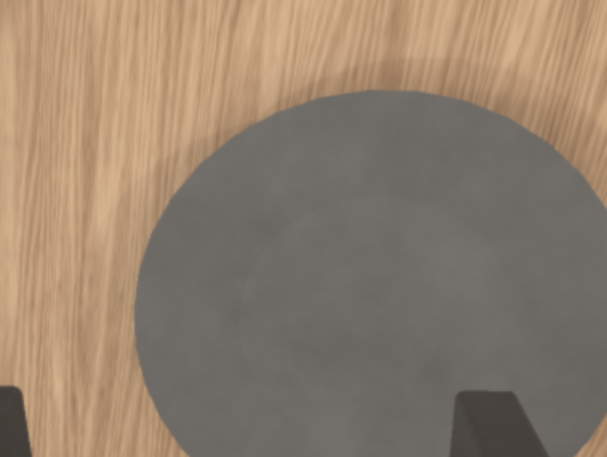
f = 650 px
Compute the depth of the plate at (x=377, y=305) in camera coordinates.
Options: 0.088 m | 0.046 m | 0.169 m | 0.326 m
0.326 m
Using depth, how far is the surface at (x=535, y=109) from the plate at (x=377, y=305)?
Options: 0.305 m | 0.074 m | 0.119 m | 0.190 m
0.119 m
Work out how far the surface at (x=442, y=316) is from the camera's viewpoint.
Options: 0.594 m | 0.326 m
0.326 m
Please tell me the depth of the surface at (x=455, y=190) as seen from the camera.
Options: 0.191 m | 0.301 m
0.301 m
Could you estimate how far the surface at (x=570, y=294) is from the camera?
Options: 0.160 m | 0.312 m | 0.082 m
0.312 m
